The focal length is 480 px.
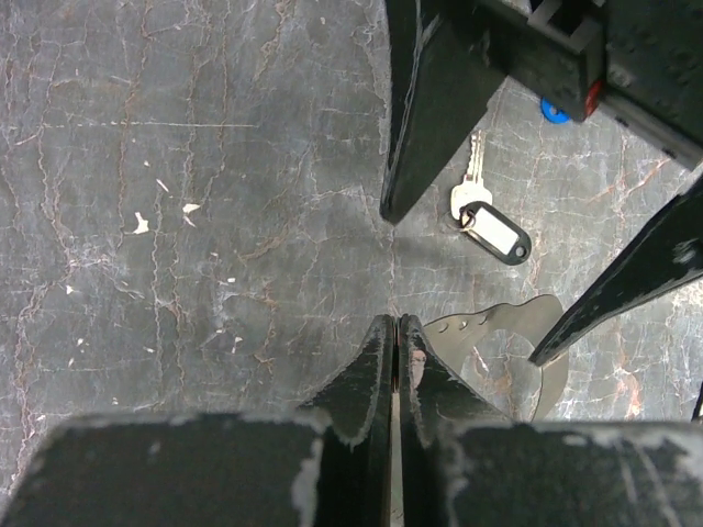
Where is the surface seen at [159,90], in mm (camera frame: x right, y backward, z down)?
(-96, -251, -87)

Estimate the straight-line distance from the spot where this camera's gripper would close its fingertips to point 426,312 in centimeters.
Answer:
12.1

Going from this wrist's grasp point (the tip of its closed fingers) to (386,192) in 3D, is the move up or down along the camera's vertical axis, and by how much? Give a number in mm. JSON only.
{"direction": "up", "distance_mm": 48}

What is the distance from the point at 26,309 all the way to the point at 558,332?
0.244 meters

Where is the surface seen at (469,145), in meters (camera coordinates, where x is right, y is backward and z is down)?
(0.068, -0.267, -0.068)

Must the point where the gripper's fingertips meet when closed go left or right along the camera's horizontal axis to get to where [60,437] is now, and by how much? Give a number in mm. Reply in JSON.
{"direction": "left", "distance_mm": 35}

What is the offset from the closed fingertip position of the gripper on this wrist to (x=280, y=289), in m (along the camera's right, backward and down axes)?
(-0.051, -0.110, -0.005)

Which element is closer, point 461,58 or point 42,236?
point 461,58

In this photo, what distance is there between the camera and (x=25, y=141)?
0.246 meters

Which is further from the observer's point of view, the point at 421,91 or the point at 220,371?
the point at 220,371

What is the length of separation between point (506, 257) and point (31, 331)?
0.248 m

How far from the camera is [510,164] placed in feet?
0.882

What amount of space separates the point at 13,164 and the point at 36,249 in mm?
42

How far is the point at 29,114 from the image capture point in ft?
0.805

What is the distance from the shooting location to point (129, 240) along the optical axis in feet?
0.822

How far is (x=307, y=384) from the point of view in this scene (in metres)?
0.260

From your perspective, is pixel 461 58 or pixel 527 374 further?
pixel 527 374

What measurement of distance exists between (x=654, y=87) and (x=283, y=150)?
0.596ft

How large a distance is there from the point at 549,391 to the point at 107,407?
0.793ft

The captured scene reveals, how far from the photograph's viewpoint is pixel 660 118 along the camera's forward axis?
0.141 meters

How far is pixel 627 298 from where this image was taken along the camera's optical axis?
0.416 ft

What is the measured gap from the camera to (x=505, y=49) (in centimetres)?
16.5

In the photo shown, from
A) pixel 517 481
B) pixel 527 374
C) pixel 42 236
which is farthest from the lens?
pixel 527 374

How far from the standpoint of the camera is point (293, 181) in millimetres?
258

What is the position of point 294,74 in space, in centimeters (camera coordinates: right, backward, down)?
(-2.9, -25.7, -10.1)

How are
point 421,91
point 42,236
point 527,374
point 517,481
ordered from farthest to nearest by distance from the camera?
point 527,374 > point 42,236 > point 421,91 > point 517,481

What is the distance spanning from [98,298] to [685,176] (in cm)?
34.7
